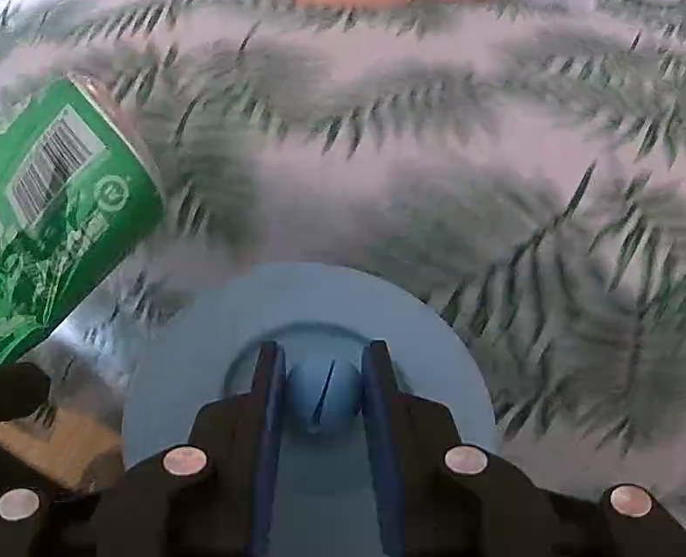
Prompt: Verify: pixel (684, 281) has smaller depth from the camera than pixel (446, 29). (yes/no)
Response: Yes

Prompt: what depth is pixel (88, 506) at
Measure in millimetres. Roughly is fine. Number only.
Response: 75

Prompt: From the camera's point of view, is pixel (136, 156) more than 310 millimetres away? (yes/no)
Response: No

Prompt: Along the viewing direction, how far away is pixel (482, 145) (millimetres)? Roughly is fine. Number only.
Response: 217

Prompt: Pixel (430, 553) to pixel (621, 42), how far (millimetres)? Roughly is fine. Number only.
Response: 369

